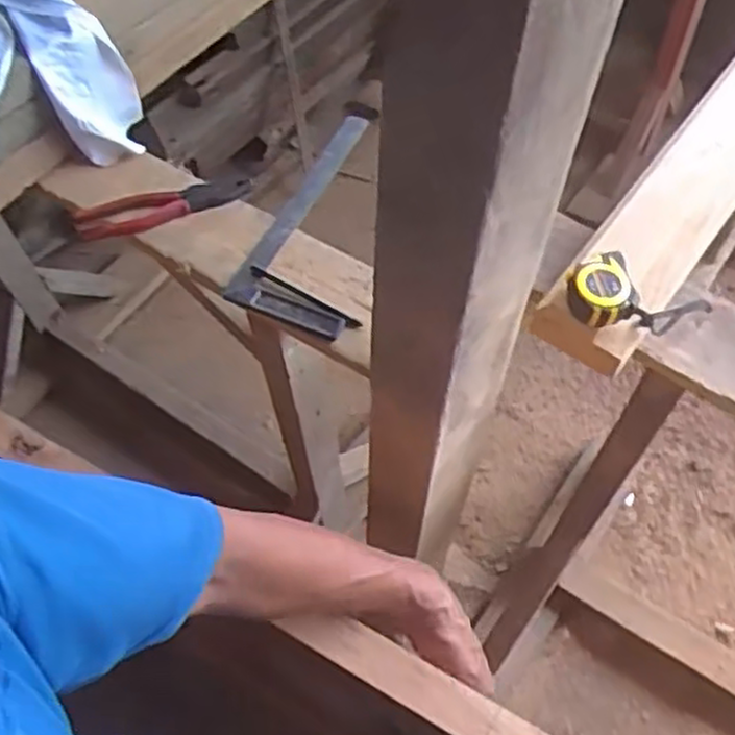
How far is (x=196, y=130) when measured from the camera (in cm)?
173.2

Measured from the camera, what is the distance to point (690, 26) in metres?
1.780

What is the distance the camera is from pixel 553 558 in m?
1.257

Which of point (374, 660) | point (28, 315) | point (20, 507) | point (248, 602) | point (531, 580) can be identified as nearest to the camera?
point (20, 507)

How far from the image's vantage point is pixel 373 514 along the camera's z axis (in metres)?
0.898

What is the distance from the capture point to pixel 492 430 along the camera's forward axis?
1658mm

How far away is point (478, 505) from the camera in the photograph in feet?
5.160

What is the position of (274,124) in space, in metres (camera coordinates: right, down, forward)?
(-0.207, -0.541, 1.836)

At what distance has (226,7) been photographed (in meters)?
0.950

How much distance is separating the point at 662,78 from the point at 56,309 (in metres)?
1.355

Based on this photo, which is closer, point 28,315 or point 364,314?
point 364,314

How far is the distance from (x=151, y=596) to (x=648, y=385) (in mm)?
681

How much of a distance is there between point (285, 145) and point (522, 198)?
146.8cm

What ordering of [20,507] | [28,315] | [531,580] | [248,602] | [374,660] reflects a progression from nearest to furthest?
[20,507]
[248,602]
[374,660]
[531,580]
[28,315]

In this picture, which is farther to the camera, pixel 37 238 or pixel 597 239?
pixel 37 238

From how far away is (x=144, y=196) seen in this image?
872 mm

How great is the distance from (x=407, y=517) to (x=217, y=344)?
914mm

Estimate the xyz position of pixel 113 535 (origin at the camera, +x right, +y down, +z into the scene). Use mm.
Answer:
(-129, 85, 414)

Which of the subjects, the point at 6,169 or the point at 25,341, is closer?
the point at 6,169

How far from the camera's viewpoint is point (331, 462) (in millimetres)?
1339

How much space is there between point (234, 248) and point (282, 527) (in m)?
0.382

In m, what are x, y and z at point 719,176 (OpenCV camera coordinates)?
(0.399, -0.216, 0.933)

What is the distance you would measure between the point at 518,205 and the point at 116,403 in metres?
1.217
